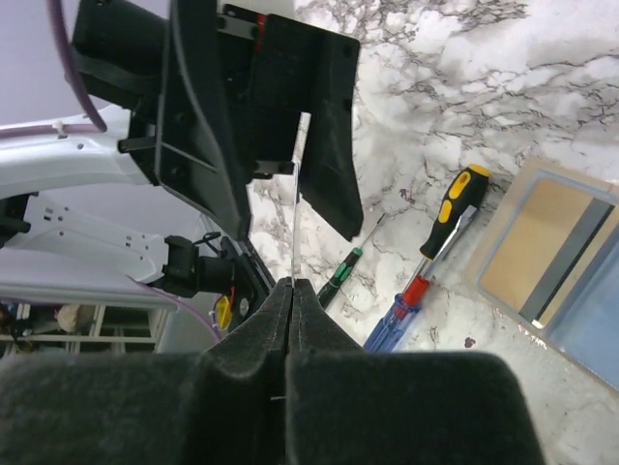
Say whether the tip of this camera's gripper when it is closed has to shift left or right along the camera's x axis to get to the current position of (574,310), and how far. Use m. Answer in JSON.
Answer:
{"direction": "right", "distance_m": 0.163}

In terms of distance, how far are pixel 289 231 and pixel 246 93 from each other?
0.342 meters

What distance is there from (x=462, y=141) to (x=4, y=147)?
39.4 centimetres

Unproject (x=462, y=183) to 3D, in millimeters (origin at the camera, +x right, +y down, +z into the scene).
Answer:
(114, -39, 287)

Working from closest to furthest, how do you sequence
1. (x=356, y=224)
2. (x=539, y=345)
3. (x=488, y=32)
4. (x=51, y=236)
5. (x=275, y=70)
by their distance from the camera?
(x=356, y=224) → (x=275, y=70) → (x=539, y=345) → (x=488, y=32) → (x=51, y=236)

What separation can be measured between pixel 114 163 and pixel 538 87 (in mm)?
347

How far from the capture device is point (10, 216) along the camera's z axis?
1.328ft

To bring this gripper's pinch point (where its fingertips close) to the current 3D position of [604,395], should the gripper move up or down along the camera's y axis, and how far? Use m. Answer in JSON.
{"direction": "down", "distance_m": 0.072}

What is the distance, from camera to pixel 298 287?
0.426ft

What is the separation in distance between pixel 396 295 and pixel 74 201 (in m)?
0.730

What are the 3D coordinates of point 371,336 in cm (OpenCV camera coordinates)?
(5.5, 9.4, 35.3)

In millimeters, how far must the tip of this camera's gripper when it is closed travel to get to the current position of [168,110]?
117

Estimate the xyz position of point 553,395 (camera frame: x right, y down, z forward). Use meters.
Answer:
(0.152, 0.101, 0.236)

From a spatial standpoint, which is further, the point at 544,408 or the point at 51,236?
the point at 51,236

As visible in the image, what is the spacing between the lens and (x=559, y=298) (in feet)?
0.761

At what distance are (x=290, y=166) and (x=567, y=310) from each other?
19.8 cm

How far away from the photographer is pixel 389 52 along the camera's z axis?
42.4cm

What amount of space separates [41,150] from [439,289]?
1.180 ft

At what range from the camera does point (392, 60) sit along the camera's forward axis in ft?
1.374

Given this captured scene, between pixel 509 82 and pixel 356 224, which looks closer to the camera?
pixel 356 224

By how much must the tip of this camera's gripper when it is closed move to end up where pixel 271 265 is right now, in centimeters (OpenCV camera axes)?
(-5.8, 2.7, 43.3)

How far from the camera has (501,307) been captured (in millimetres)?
261

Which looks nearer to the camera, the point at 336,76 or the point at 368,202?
the point at 336,76

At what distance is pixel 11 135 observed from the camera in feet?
1.078

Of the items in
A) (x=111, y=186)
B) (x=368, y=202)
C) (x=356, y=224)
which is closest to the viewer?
(x=356, y=224)

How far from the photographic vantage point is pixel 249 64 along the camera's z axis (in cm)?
21.4

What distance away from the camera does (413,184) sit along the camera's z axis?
1.191 feet
